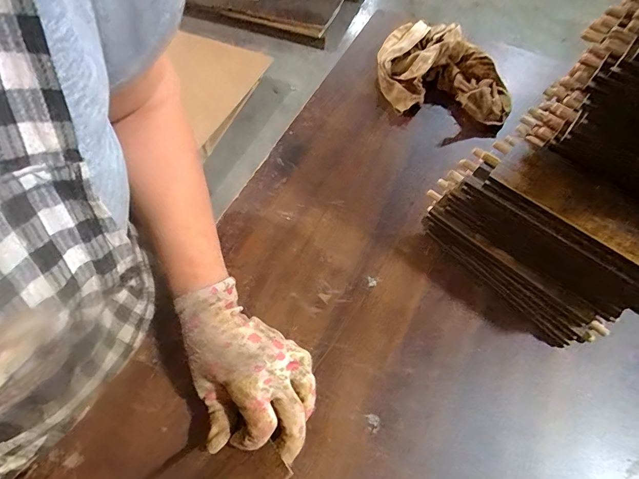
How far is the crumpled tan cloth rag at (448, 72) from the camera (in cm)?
54.8
